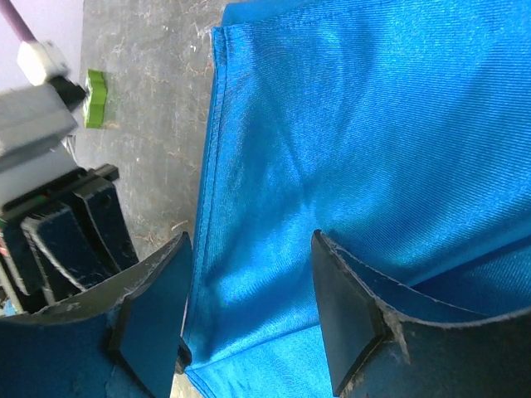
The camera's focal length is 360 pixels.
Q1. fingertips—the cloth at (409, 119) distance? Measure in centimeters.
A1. Approx. 7.5cm.

